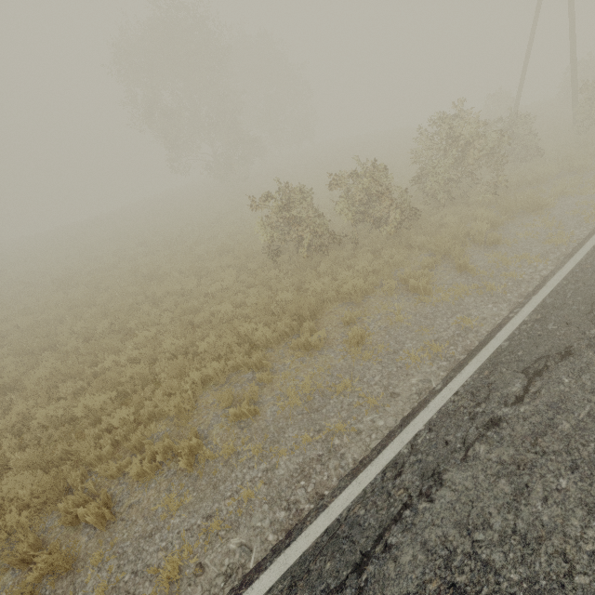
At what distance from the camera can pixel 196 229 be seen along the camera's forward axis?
765 inches

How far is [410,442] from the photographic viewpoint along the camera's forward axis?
4.27 meters

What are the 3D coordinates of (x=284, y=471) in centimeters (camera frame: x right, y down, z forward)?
(-19, 266, 453)

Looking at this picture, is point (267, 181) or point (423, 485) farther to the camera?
point (267, 181)

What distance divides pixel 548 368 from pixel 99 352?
10273 millimetres

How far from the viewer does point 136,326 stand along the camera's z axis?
9516 millimetres

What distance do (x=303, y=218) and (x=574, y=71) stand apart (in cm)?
1847

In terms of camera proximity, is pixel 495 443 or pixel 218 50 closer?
pixel 495 443

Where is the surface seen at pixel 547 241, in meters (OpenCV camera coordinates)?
(6.80, -1.53, 8.11)

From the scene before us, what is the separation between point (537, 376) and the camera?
4621mm

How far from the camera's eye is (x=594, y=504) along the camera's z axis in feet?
10.4

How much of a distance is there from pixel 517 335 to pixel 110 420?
7.95 meters

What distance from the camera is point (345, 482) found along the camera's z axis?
4.10m

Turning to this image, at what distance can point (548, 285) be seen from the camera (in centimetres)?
640

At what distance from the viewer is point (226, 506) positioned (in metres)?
4.31

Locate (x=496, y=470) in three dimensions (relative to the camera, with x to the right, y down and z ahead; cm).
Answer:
(246, 214, 367)

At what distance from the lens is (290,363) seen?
6430 millimetres

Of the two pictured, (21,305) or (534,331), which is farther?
(21,305)

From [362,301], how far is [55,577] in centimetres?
724

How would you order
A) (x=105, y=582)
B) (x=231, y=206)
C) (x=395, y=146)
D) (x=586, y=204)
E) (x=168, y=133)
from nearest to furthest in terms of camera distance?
(x=105, y=582) → (x=586, y=204) → (x=231, y=206) → (x=168, y=133) → (x=395, y=146)

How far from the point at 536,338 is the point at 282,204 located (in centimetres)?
797

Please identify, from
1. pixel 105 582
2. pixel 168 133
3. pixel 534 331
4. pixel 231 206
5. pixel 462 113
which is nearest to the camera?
pixel 105 582

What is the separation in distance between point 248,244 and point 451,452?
1139cm
